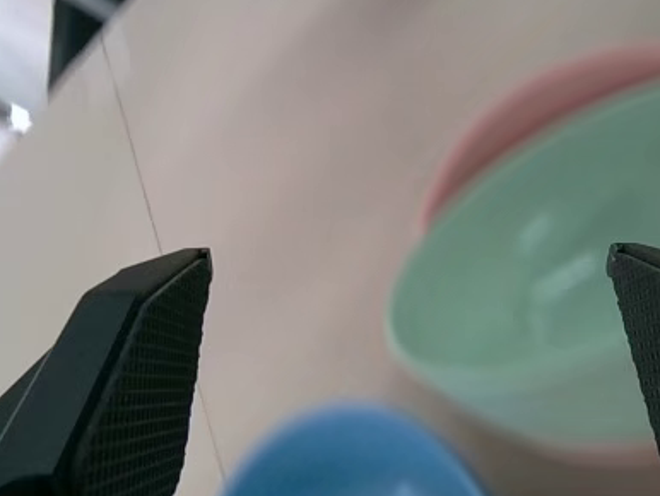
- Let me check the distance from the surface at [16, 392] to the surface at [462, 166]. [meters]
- around 0.226 meters
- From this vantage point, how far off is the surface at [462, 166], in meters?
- around 0.270 meters
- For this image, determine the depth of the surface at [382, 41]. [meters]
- around 0.401 meters
